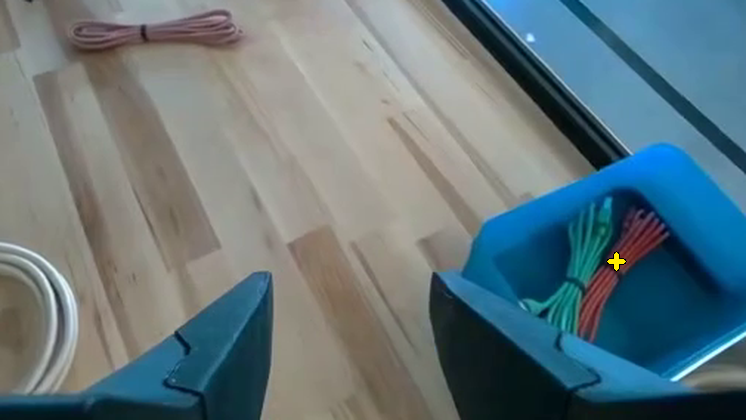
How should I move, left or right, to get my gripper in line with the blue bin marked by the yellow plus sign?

Right

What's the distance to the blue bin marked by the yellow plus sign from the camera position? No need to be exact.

0.35 m

